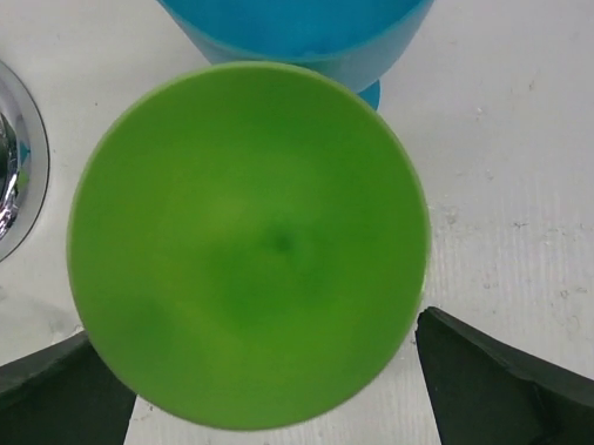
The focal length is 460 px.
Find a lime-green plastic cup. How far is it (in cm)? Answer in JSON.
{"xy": [250, 222], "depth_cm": 14.6}
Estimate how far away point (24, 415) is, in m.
0.08
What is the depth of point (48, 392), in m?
0.09
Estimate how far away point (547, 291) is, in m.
0.26
